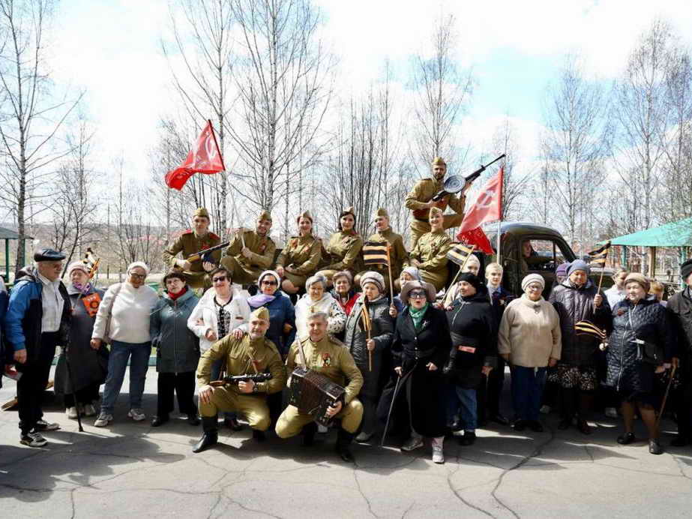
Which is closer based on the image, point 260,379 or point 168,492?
point 168,492

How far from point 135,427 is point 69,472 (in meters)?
1.28

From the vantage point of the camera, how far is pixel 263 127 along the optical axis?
13.1 m

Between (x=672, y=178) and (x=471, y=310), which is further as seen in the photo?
(x=672, y=178)

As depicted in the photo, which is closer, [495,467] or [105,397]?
[495,467]

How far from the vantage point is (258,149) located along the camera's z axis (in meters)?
13.1

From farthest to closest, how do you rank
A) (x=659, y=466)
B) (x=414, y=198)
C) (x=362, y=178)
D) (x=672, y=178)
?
(x=672, y=178), (x=362, y=178), (x=414, y=198), (x=659, y=466)

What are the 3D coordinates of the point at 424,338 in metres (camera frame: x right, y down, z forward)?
(0.77, 0.77, 4.90)

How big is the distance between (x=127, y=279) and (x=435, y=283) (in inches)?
153

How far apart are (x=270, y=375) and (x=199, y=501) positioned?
143 centimetres

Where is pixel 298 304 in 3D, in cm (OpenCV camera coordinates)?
(-52, 49, 554)

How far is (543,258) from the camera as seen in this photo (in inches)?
330

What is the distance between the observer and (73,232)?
21.9 m

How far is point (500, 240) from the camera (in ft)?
27.0

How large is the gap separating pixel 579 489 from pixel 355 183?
11494mm

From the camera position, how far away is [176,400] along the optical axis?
690 cm

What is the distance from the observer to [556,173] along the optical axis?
25352 millimetres

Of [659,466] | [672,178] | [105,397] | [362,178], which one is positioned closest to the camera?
[659,466]

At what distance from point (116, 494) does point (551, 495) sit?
11.3ft

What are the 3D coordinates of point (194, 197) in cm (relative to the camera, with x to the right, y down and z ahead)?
(-468, -191, 1556)

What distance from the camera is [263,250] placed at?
24.8 feet

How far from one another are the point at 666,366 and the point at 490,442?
194 centimetres

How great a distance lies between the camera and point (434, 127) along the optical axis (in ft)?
64.5
